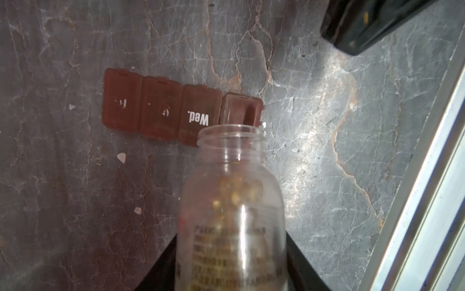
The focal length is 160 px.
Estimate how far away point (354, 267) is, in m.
0.144
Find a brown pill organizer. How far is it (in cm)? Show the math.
Pixel: (149, 105)
Opposite edges: (174, 139), (185, 85)
Size in the image = √((185 − 174)² + (139 − 85)²) = 55 px
Actual size ≈ 3.7 cm
Distance from the camera = focal length × actual size / size in the image = 160 × 3.7 / 55 = 10.8 cm
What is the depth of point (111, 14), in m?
0.131
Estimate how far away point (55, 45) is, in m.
0.138
